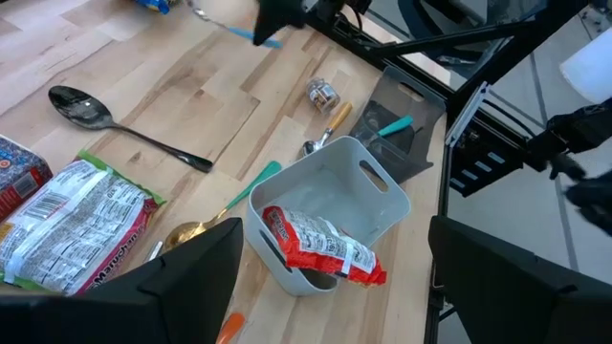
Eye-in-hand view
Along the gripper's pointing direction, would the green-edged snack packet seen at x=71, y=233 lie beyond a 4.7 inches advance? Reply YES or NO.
YES.

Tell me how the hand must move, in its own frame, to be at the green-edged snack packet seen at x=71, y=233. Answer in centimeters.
It's 23.2 centimeters left, 9.4 centimeters down and 15.2 centimeters forward in the gripper's frame.

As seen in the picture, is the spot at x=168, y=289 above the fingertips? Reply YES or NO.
NO.

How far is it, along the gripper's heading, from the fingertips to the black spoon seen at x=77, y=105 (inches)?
It's 10.7 inches.

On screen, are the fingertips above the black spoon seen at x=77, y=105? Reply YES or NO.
NO.

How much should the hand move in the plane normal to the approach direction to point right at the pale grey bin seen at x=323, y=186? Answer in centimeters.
The sideways and vertical offset from the gripper's axis to the pale grey bin seen at x=323, y=186 is 1.1 centimeters right and 12.2 centimeters down.

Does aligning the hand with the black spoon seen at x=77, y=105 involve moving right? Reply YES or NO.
NO.

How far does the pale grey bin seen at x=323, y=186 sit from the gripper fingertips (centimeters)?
The gap is 36.1 centimeters.

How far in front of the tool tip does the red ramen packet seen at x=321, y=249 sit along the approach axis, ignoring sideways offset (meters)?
0.163 meters along the approach axis.

